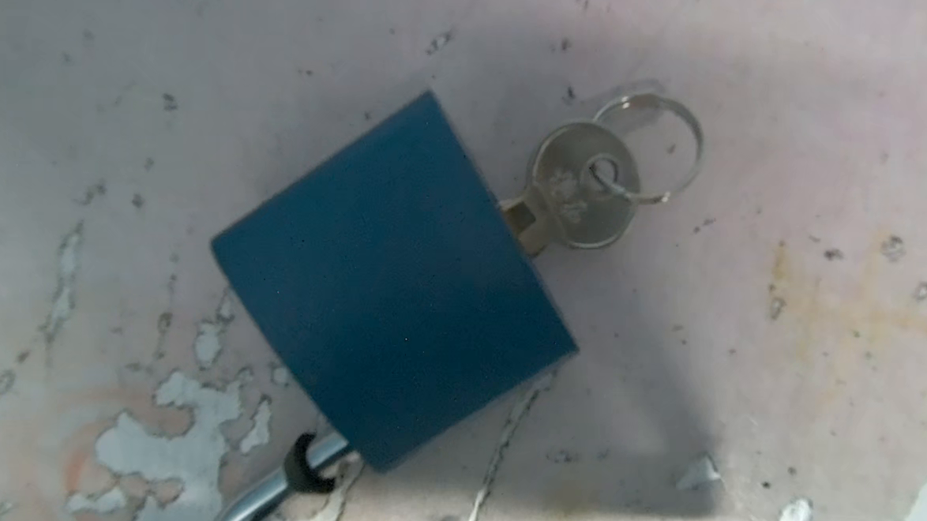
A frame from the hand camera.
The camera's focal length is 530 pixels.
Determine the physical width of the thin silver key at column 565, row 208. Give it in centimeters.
1.9 cm.
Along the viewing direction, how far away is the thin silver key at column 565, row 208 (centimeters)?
8.8 cm.
